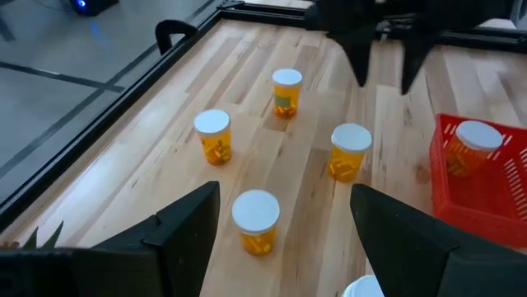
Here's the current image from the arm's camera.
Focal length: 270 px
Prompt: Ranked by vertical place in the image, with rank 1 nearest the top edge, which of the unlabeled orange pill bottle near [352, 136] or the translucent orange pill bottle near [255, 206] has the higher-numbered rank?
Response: The translucent orange pill bottle.

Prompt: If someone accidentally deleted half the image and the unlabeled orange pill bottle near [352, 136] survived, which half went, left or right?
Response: Left.

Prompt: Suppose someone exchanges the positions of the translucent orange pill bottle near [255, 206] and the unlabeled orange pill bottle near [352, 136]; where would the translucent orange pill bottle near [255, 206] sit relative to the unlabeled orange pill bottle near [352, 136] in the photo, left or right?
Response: Right.

